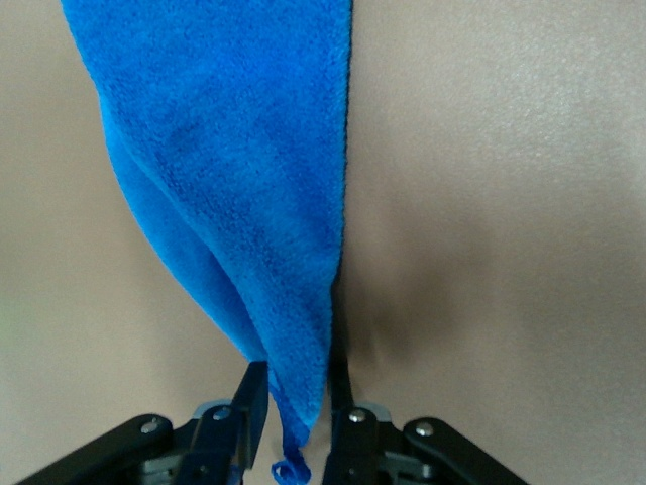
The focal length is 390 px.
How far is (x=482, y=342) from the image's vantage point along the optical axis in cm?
13.2

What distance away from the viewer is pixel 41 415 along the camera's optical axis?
0.820ft

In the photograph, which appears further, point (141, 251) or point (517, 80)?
point (141, 251)

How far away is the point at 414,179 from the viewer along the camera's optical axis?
13.2 cm

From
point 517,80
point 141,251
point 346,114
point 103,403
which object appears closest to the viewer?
point 517,80

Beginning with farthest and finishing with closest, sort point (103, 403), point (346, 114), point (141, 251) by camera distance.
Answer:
1. point (103, 403)
2. point (141, 251)
3. point (346, 114)

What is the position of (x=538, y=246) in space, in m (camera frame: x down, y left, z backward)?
(0.001, -0.066, -0.120)

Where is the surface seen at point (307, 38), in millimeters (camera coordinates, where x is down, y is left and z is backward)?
(-71, 6, -134)

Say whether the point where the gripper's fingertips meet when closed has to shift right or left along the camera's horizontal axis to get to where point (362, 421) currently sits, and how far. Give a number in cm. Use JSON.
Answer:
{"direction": "right", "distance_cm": 2.2}

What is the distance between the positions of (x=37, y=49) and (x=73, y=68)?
27 millimetres

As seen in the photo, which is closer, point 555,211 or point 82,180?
point 555,211

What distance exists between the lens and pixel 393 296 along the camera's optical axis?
0.142 m

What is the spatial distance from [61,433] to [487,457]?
26.3 cm

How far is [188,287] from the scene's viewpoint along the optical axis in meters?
0.159

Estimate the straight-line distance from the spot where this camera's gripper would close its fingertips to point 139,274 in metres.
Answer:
0.097

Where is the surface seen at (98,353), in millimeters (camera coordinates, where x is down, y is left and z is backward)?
(61, 127, -216)

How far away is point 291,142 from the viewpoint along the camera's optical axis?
138mm

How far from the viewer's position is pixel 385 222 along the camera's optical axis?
5.46 inches

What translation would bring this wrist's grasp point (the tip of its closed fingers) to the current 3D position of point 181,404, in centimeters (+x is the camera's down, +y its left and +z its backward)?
(2.1, 6.2, -3.2)

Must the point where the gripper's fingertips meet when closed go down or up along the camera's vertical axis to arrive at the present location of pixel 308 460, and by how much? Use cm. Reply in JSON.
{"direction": "down", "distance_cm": 3.4}

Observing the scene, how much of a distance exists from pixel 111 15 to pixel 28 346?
20.9 centimetres

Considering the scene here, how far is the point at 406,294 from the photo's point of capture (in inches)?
5.50

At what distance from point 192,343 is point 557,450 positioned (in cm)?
15.3

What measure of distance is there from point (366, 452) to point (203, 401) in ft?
0.390

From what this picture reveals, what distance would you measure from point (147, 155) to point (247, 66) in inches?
1.92

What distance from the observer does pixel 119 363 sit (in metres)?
0.211

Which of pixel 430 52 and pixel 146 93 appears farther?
pixel 146 93
